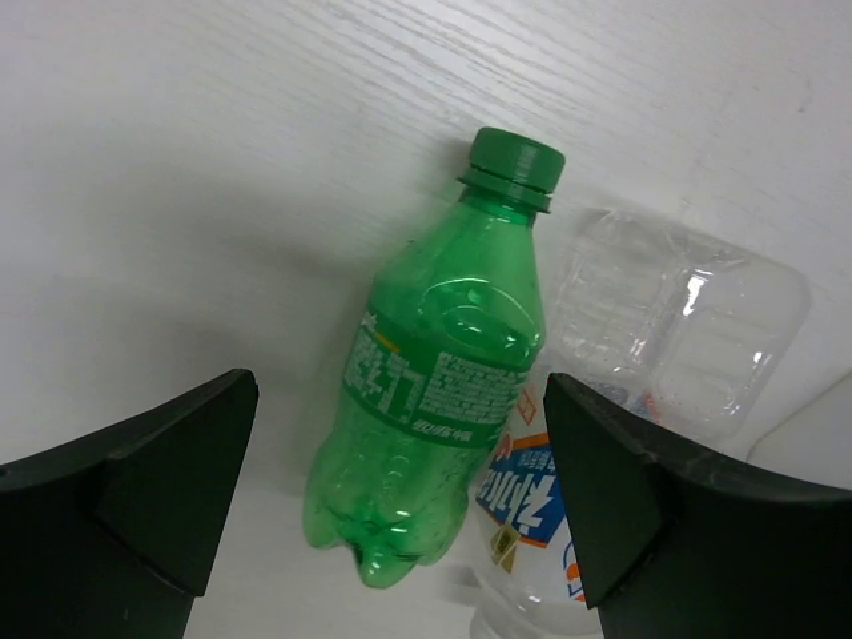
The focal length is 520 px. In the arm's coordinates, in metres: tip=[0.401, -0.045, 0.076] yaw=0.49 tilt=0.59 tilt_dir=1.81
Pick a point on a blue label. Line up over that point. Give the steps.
Blue label: pixel (519, 493)
Where the gripper would land: (394, 372)
Offset right in the image ≈ 0.049 m
Offset up in the image ≈ -0.060 m
Image right, in the arm's axes = (cos(yaw), sin(yaw)) = (cos(0.49), sin(0.49)) = (0.882, 0.471)
Image up, in the arm's axes = (-sin(yaw), cos(yaw)) = (-0.471, 0.882)
Move = offset right * image right + offset up * image up = 0.049 * (0.882, 0.471) + (-0.060) * (-0.471, 0.882) = (0.071, -0.030) m
New position = tip + move = (0.401, -0.045) + (0.071, -0.030) = (0.472, -0.075) m
Length of the move = sqrt(0.071^2 + (-0.030)^2) = 0.077 m
Already lined up (within 0.02 m)? 0.077 >= 0.02, so no
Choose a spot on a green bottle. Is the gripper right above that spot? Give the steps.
Green bottle: pixel (450, 333)
Where the gripper would land: (394, 372)
Offset right in the image ≈ 0.016 m
Offset up in the image ≈ 0.012 m
Image right, in the arm's axes = (cos(yaw), sin(yaw)) = (cos(0.49), sin(0.49)) = (0.882, 0.471)
Image up, in the arm's axes = (-sin(yaw), cos(yaw)) = (-0.471, 0.882)
Move = offset right * image right + offset up * image up = 0.016 * (0.882, 0.471) + 0.012 * (-0.471, 0.882) = (0.008, 0.018) m
New position = tip + move = (0.401, -0.045) + (0.008, 0.018) = (0.409, -0.027) m
Length of the move = sqrt(0.008^2 + 0.018^2) = 0.01970 m
Lined up (within 0.02 m)? 0.01970 < 0.02, so yes
